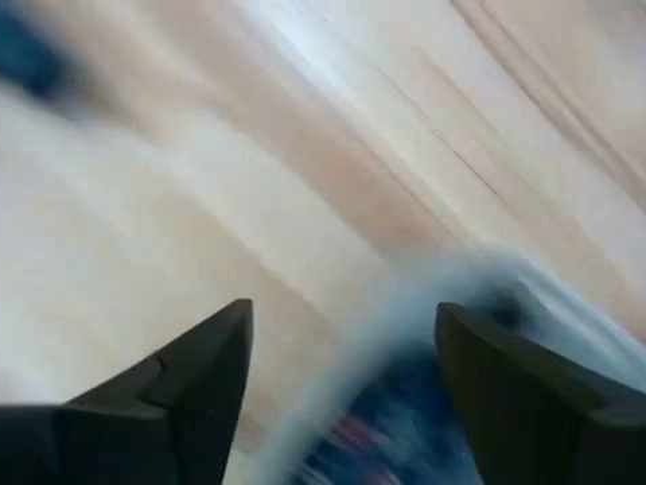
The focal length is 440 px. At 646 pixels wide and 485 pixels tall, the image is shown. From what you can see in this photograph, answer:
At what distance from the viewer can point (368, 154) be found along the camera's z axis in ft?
0.722

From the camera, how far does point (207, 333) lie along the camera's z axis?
3.28 inches

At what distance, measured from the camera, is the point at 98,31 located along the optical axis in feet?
0.641

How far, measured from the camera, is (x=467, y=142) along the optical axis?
8.89 inches

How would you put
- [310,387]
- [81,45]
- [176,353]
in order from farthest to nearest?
[310,387]
[81,45]
[176,353]

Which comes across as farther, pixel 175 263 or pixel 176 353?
pixel 175 263

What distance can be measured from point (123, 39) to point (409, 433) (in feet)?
0.818

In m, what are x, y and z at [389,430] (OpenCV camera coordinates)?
(0.037, 0.105, 0.245)

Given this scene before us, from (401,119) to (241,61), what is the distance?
8.3cm

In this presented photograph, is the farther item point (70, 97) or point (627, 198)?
point (627, 198)

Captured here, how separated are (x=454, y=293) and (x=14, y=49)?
0.800ft

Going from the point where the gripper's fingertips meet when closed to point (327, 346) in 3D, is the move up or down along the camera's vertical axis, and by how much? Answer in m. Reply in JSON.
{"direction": "down", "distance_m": 0.036}

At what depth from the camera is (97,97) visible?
0.200 meters

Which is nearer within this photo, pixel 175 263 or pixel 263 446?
pixel 175 263

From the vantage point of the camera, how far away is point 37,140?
19.9 centimetres

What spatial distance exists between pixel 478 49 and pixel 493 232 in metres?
0.092

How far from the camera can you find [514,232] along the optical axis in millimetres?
237

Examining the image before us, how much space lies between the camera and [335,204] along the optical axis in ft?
0.728

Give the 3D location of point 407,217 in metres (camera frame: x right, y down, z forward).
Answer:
(0.043, -0.013, 0.228)

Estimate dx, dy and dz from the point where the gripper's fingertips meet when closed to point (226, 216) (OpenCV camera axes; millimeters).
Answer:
(-53, -32, 106)

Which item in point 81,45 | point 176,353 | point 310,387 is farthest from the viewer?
point 310,387

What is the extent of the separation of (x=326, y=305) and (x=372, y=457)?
0.307 feet

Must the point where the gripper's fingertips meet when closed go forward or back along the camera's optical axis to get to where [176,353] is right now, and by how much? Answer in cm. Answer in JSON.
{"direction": "back", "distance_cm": 3.6}

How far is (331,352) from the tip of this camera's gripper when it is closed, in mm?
131

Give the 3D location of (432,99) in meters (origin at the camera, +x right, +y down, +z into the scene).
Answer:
(0.054, -0.071, 0.220)

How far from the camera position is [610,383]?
2.65 inches

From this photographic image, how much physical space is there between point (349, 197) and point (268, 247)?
48 millimetres
